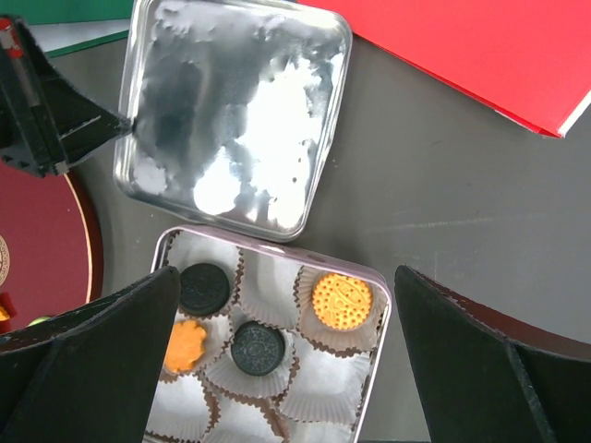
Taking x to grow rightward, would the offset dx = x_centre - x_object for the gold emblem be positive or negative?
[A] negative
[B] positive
B
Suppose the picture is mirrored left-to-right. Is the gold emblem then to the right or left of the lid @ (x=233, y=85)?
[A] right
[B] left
A
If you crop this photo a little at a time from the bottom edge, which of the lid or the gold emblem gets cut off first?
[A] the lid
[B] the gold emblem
B
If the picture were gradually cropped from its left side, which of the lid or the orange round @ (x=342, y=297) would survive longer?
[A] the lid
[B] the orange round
B
